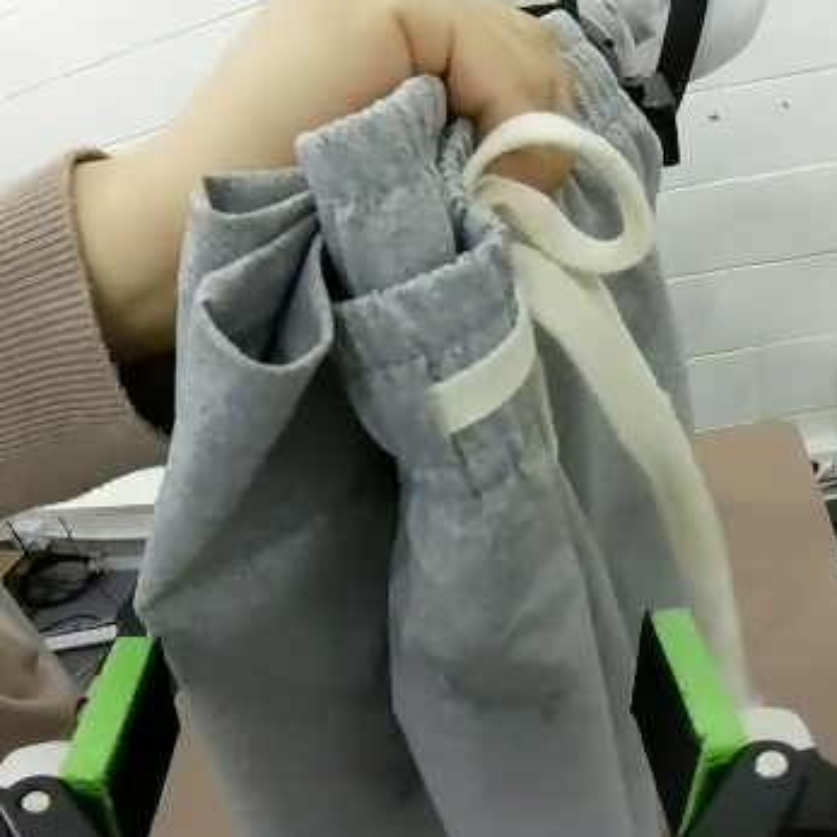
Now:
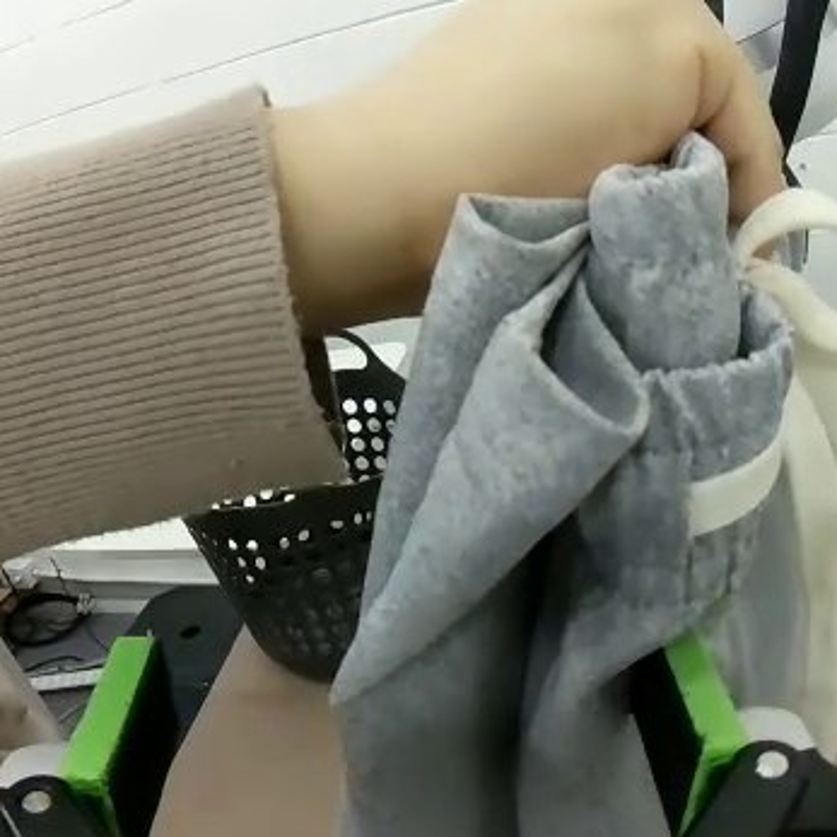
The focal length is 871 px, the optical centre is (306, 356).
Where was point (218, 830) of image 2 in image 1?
[215, 769]
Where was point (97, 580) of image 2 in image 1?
[107, 538]
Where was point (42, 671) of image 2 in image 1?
[57, 631]
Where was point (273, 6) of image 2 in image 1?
out of view
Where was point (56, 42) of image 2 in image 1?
[41, 11]
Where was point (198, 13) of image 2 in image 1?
out of view
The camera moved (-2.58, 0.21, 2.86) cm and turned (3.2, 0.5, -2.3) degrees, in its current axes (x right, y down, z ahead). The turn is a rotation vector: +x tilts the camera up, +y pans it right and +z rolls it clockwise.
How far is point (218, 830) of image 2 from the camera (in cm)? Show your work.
In image 1: (215, 769)
Lens distortion: too large to triangulate
Depth by eye ≈ 60.8 cm
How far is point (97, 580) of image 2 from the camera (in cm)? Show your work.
In image 1: (107, 538)
Lens distortion: too large to triangulate
Depth by eye ≈ 230.1 cm
